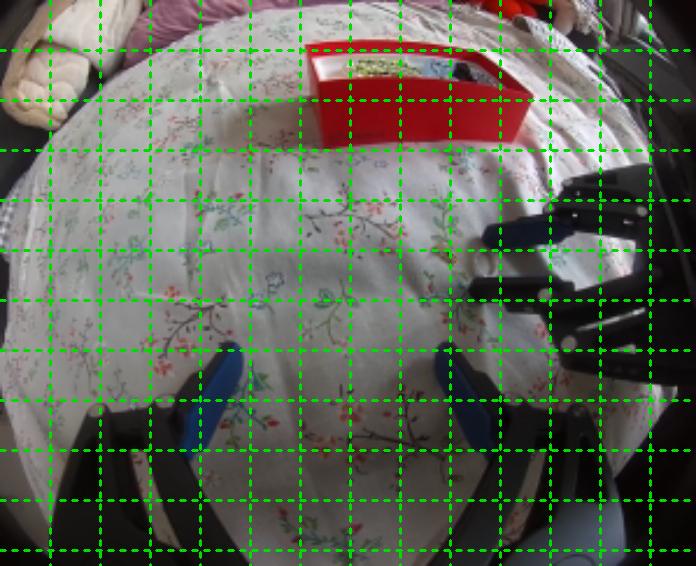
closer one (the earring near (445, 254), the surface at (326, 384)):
surface at (326, 384)
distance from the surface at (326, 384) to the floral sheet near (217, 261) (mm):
89
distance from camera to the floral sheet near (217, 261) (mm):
140
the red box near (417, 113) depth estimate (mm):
159
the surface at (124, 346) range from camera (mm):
119
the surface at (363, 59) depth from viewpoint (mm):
172
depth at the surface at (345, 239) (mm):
145
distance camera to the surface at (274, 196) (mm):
157
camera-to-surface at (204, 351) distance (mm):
121
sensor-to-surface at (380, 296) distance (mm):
134
